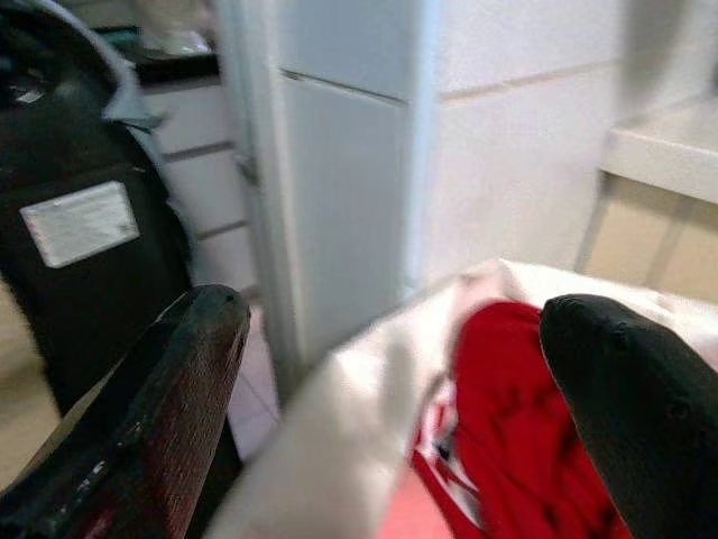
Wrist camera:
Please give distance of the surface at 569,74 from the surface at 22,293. 39.5 cm
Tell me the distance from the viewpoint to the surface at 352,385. 23.2 cm
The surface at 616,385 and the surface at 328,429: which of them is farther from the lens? the surface at 328,429
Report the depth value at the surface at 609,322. 7.9 cm
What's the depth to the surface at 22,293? 31.5 cm
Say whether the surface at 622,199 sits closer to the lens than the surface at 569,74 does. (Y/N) N
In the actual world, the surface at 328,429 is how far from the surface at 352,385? 2.7 cm
